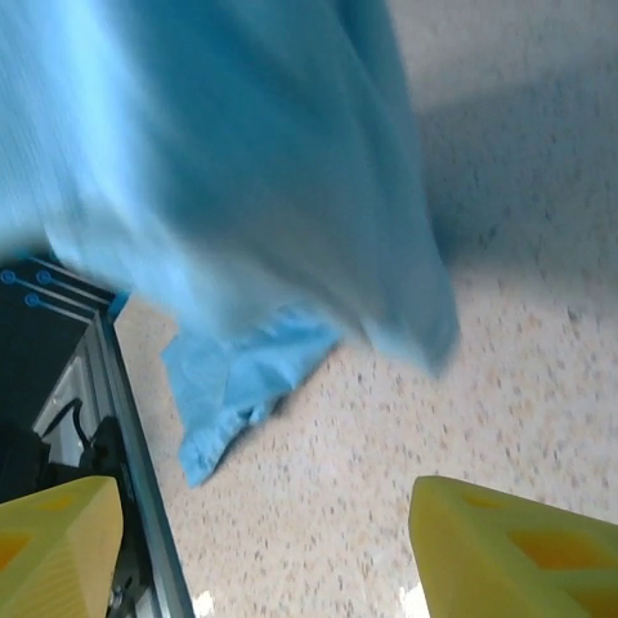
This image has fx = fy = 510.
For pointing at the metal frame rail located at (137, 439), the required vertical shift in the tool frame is down.
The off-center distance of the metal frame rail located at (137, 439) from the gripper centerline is 5 inches left.
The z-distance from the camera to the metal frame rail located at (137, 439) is 18 inches.
